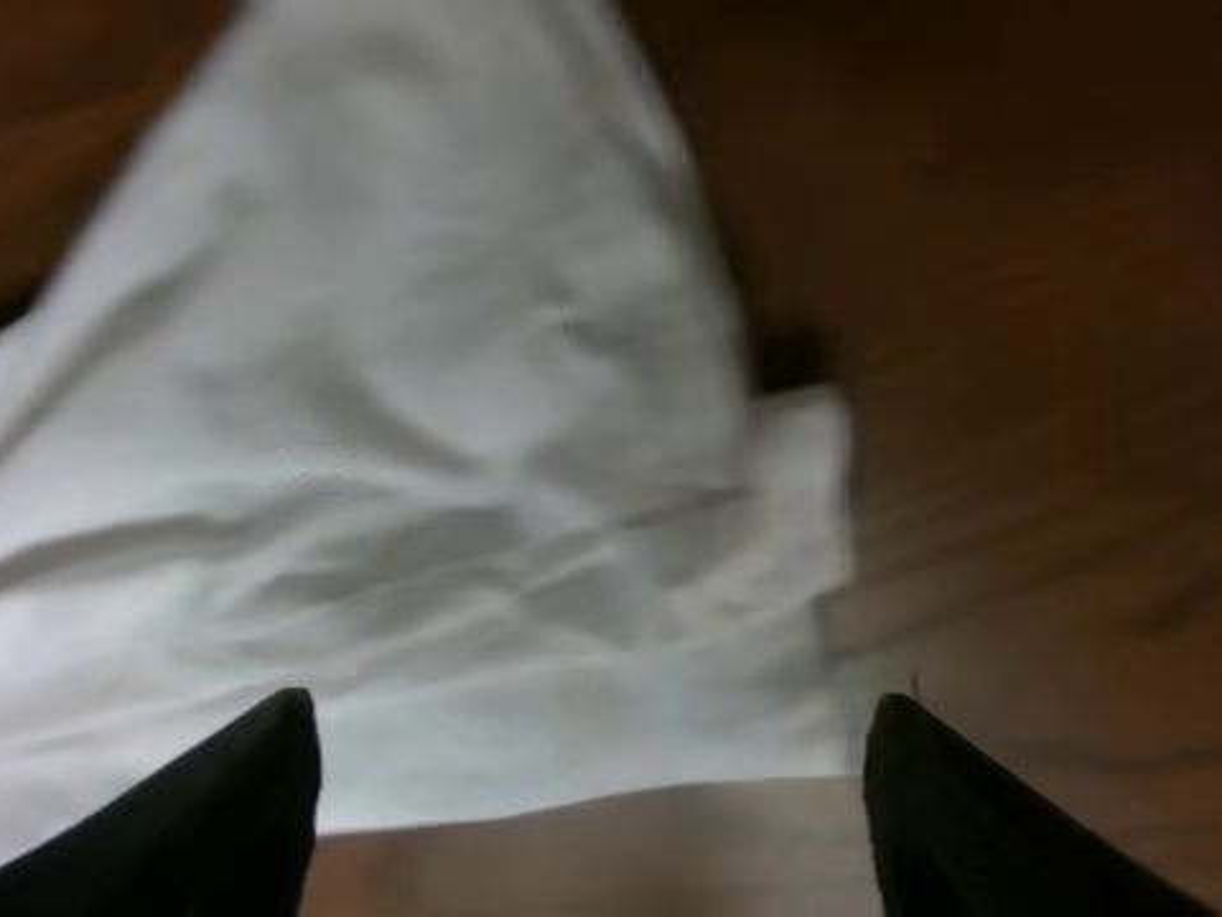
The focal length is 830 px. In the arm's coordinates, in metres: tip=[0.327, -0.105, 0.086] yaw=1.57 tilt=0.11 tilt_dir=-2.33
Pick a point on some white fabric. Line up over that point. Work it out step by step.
White fabric: pixel (355, 454)
Where the gripper would land: (632, 458)
Gap right in the image ≈ -0.065 m
Gap up in the image ≈ -0.002 m
Image right, in the arm's axes = (cos(yaw), sin(yaw)) = (cos(1.57), sin(1.57)) = (0.001, 1.000)
Image up, in the arm's axes = (-sin(yaw), cos(yaw)) = (-1.000, 0.001)
Move = gap right × image right + gap up × image up = -0.065 × (0.001, 1.000) + (-0.002) × (-1.000, 0.001) = (0.002, -0.065) m
Goal = tip + move = (0.327, -0.105) + (0.002, -0.065) = (0.329, -0.170) m
Length of the move = √(0.002² + (-0.065)²) = 0.065 m
Lined up already (within 0.02 m)? 0.065 ≥ 0.02, so no
